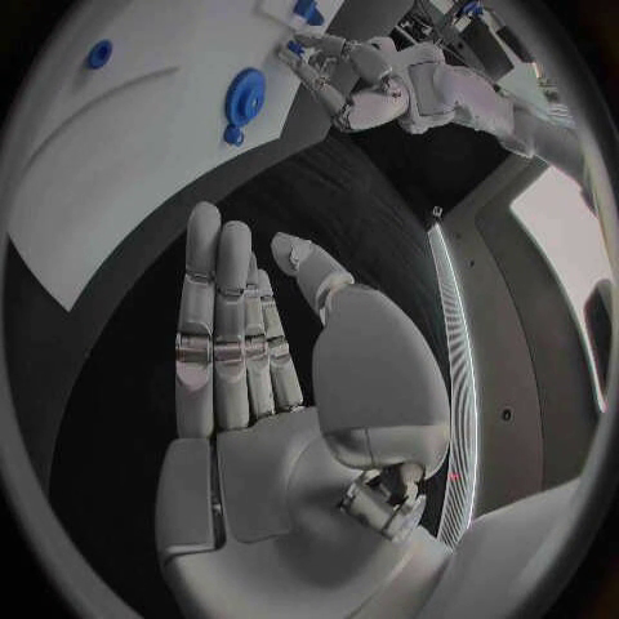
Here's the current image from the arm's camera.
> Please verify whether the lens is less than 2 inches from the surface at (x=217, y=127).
No
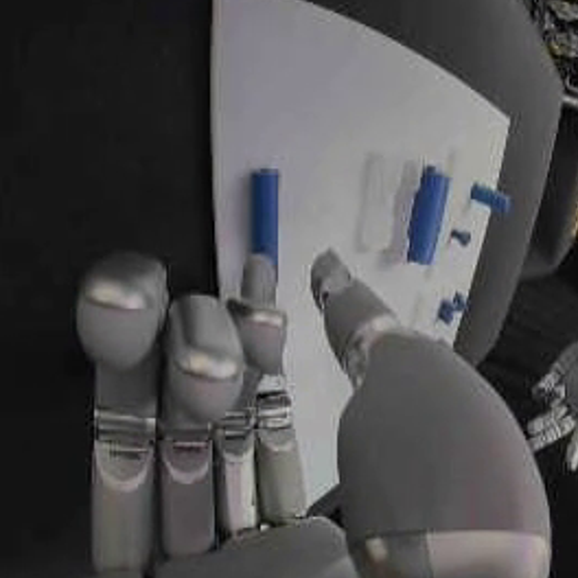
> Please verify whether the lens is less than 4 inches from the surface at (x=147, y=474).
Yes
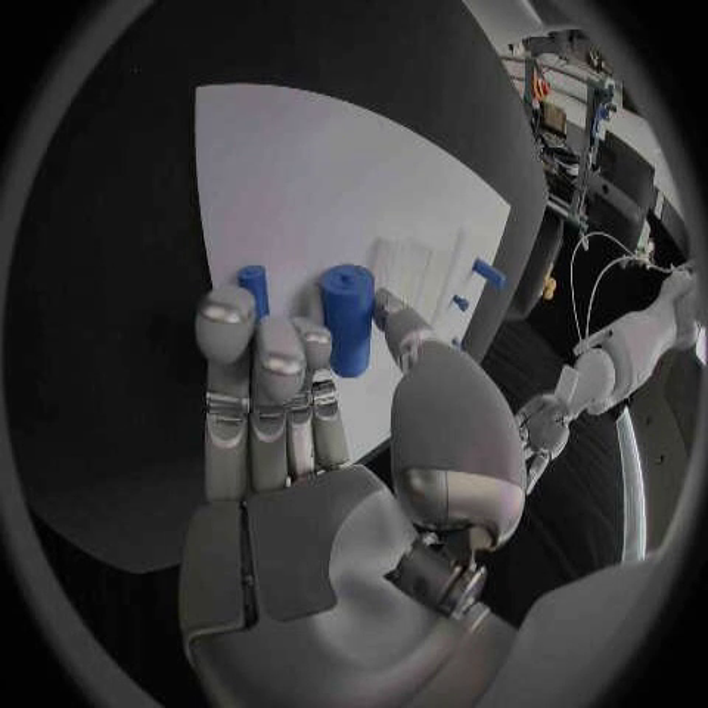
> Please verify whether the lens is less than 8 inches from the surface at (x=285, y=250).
Yes
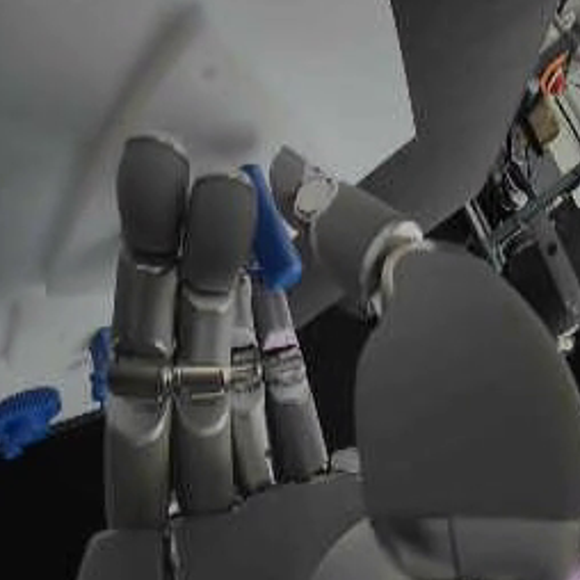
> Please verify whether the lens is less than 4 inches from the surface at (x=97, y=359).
No
